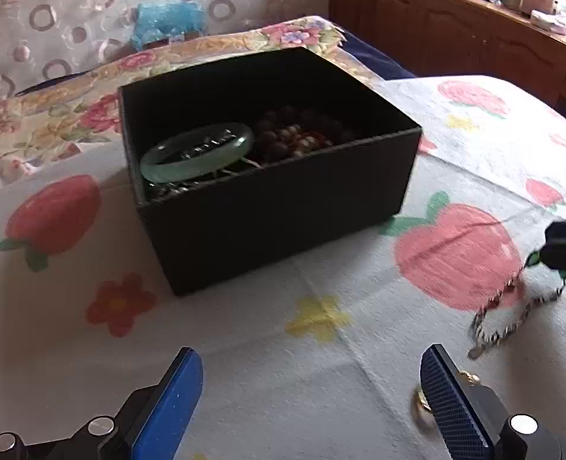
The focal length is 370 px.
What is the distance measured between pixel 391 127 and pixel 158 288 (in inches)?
5.44

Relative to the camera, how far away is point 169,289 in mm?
165

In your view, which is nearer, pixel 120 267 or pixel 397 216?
pixel 120 267

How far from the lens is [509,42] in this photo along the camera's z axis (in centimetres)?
104.7

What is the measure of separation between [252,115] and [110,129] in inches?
28.63

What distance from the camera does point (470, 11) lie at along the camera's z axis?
113.8cm

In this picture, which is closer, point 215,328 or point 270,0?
point 215,328

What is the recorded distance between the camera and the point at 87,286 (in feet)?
0.546

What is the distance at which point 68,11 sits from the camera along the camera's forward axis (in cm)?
136.5

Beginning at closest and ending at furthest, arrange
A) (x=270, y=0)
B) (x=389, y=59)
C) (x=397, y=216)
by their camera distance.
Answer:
(x=397, y=216), (x=389, y=59), (x=270, y=0)

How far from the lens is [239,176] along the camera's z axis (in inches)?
5.12

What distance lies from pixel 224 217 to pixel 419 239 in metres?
0.104

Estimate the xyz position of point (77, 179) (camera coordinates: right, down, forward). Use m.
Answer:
(-0.146, -0.038, 0.230)

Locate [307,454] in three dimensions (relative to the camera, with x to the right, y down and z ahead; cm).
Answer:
(0.8, 8.0, 11.4)

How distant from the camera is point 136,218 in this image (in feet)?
0.653

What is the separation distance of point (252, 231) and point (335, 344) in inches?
2.28

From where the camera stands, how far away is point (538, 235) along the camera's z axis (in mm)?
186
